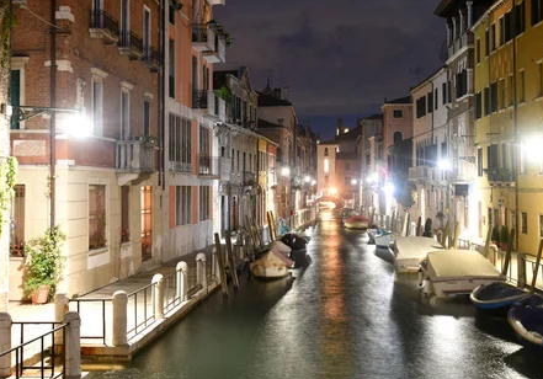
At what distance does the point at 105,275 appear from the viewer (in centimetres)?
2241

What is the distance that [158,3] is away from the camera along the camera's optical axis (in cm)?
2919

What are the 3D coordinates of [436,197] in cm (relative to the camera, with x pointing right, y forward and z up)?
(1176, 5171, -57)

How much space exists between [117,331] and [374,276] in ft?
58.9

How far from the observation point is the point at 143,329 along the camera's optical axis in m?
16.9

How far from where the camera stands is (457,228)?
117 ft

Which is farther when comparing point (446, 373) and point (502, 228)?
point (502, 228)

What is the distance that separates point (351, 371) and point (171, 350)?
4.20 m

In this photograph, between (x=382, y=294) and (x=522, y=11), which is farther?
(x=522, y=11)

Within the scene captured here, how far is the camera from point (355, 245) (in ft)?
156

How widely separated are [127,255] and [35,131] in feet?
21.6

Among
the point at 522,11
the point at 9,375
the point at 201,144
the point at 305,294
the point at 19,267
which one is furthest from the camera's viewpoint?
the point at 201,144

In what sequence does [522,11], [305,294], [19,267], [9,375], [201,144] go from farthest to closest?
[201,144] > [522,11] > [305,294] > [19,267] > [9,375]

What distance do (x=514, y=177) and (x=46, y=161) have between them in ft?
73.2

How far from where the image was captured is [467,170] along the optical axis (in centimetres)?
4287

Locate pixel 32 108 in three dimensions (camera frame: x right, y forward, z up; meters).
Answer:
(-5.94, 18.14, 2.01)

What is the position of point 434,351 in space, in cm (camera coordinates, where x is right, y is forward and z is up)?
(372, 1664, -370)

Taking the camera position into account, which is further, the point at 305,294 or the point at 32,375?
the point at 305,294

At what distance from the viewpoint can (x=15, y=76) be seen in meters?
19.4

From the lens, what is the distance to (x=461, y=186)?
42.5 metres

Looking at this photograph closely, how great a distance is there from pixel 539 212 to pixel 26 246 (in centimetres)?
2109

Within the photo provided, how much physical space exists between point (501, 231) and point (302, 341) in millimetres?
19516

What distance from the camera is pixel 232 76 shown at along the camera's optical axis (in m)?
46.7
